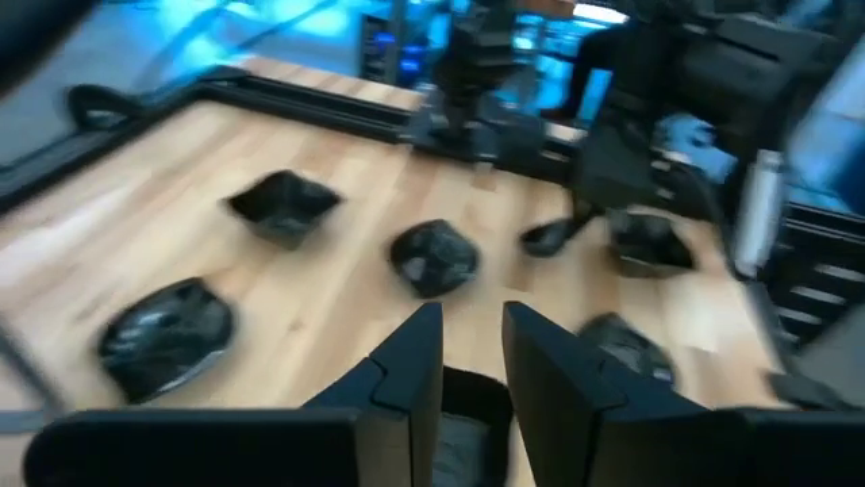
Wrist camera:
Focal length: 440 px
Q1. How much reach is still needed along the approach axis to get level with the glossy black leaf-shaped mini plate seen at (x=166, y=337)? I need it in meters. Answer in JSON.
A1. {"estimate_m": 0.167}

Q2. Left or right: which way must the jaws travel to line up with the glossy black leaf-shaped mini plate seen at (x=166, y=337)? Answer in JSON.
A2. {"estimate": "left"}

